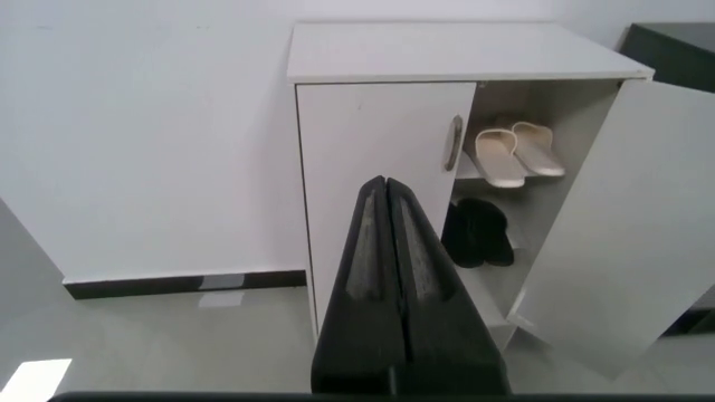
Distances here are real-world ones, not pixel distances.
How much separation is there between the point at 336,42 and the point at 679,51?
0.706 metres

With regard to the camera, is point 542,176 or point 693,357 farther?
point 693,357

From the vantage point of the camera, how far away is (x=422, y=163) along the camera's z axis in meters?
0.627

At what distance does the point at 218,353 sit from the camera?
1.115 meters

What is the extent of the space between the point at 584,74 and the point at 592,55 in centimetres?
10.4

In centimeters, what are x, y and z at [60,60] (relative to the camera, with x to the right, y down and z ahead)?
(-62.8, -30.4, 75.0)

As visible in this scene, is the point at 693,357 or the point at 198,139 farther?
the point at 693,357

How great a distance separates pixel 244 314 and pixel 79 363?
0.490 metres

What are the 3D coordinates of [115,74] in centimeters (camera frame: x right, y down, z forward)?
(-53.1, -28.6, 78.1)

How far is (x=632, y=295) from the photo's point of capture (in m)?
0.767

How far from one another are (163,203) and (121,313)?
0.483 m

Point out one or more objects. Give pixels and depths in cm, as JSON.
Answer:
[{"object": "cabinet", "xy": [448, 56], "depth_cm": 57.4}]

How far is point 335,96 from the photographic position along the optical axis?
51.6 cm

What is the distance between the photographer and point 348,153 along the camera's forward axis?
0.584m

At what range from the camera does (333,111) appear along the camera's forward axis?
0.529 metres

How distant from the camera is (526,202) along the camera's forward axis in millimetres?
956

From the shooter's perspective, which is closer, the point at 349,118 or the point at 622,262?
the point at 349,118

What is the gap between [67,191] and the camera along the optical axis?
95.6 centimetres
